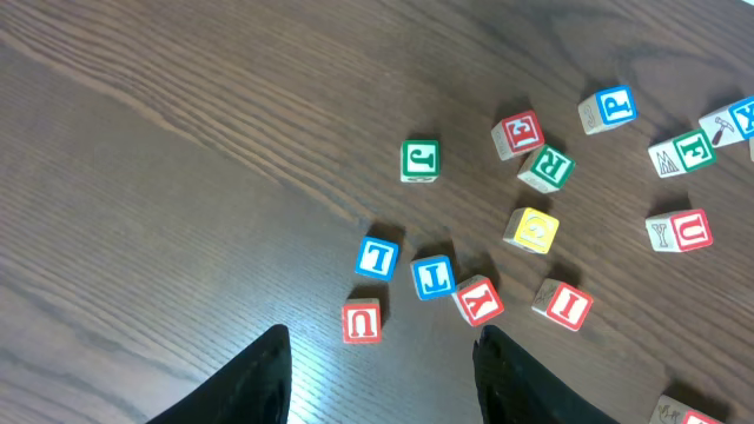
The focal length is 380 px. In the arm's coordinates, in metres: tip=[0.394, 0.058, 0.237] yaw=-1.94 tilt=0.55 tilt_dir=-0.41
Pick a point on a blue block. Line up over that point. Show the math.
Blue block: pixel (378, 252)
Spot straight below the gripper: (371, 278)
Gap right in the picture ≈ 0.006 m
Gap up in the picture ≈ 0.021 m
Picture right, in the arm's axes = (cos(yaw), sin(yaw)) = (cos(-1.94), sin(-1.94)) = (-0.361, -0.933)
Picture up, in the arm's axes = (-sin(yaw), cos(yaw)) = (0.933, -0.361)
Move = gap right × picture right + gap up × picture up = 0.006 × (-0.361, -0.933) + 0.021 × (0.933, -0.361) = (0.017, -0.013) m
Goal = tip + move = (0.394, 0.058) + (0.017, -0.013) = (0.411, 0.045) m
Length of the move = √(0.017² + (-0.013)²) = 0.021 m
Already lined up (within 0.02 m)? 0.021 ≥ 0.02, so no
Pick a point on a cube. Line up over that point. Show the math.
Cube: pixel (608, 107)
Spot straight below the gripper: (371, 278)
Gap right in the picture ≈ 0.199 m
Gap up in the picture ≈ 0.143 m
Picture right, in the arm's axes = (cos(yaw), sin(yaw)) = (cos(-1.94), sin(-1.94)) = (-0.361, -0.933)
Picture up, in the arm's axes = (-sin(yaw), cos(yaw)) = (0.933, -0.361)
Move = gap right × picture right + gap up × picture up = 0.199 × (-0.361, -0.933) + 0.143 × (0.933, -0.361) = (0.062, -0.237) m
Goal = tip + move = (0.394, 0.058) + (0.062, -0.237) = (0.456, -0.179) m
Length of the move = √(0.062² + (-0.237)²) = 0.245 m
Already lined up (within 0.02 m)? 0.245 ≥ 0.02, so no
